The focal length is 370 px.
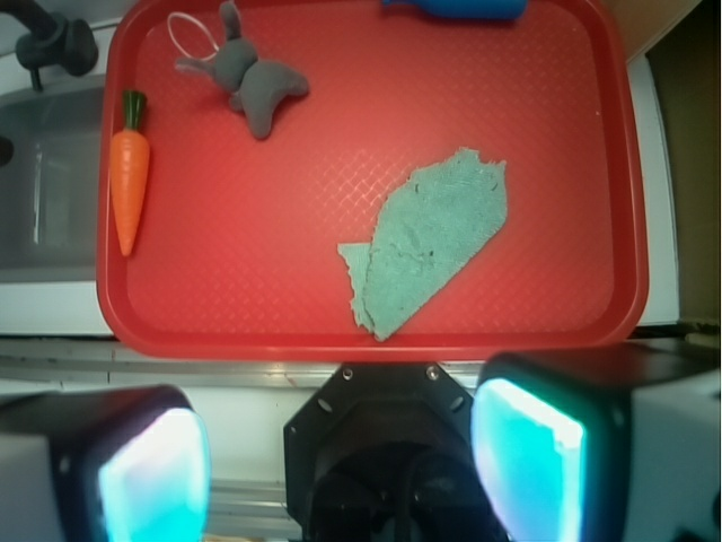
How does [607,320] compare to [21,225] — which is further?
[21,225]

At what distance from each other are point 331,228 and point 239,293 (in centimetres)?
8.6

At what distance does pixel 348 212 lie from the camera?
28.3cm

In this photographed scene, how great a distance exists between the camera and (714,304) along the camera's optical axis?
24.6 cm

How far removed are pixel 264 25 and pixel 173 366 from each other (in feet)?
0.93

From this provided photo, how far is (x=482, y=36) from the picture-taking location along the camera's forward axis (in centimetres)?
28.3

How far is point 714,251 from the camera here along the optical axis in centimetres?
24.2

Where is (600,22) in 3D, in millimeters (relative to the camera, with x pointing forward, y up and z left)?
(266, 201, -204)

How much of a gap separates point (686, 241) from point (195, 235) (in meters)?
0.38

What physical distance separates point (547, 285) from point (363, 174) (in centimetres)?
16.1

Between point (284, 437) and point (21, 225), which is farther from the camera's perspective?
point (21, 225)

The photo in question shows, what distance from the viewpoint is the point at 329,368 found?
279 mm

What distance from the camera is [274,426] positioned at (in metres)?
0.28

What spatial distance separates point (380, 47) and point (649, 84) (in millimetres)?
222

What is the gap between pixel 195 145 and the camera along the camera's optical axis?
0.956 feet

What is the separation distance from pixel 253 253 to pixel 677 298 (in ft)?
1.09

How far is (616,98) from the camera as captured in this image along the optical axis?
0.27m

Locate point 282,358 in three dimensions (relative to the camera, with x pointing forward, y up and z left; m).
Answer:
(0.273, -0.060, 0.044)

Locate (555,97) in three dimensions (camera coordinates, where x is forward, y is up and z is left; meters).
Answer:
(0.278, 0.140, -0.166)

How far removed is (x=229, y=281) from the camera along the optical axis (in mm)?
286
